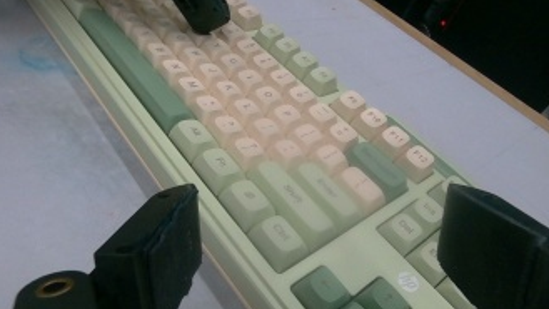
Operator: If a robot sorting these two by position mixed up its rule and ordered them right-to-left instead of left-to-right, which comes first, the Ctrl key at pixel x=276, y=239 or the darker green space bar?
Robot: the Ctrl key
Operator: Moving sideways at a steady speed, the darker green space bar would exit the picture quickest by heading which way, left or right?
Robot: left
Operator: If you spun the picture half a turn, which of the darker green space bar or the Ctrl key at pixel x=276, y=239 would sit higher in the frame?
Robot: the Ctrl key
